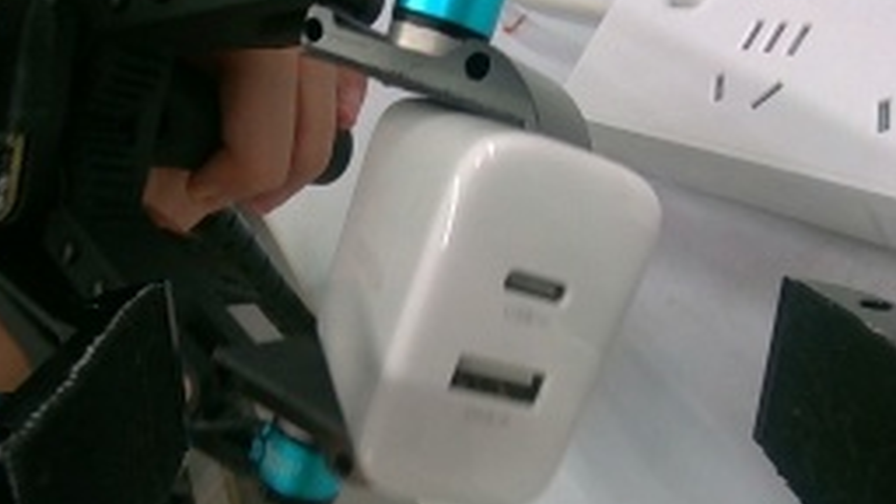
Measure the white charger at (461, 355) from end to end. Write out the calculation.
Real size ≈ 4.8 cm
Edges: (418, 498), (530, 133)
Size in the image = √((530 − 418)² + (498 − 133)²) = 382 px
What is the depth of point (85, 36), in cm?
13.8
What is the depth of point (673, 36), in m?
0.203
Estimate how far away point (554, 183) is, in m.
0.085
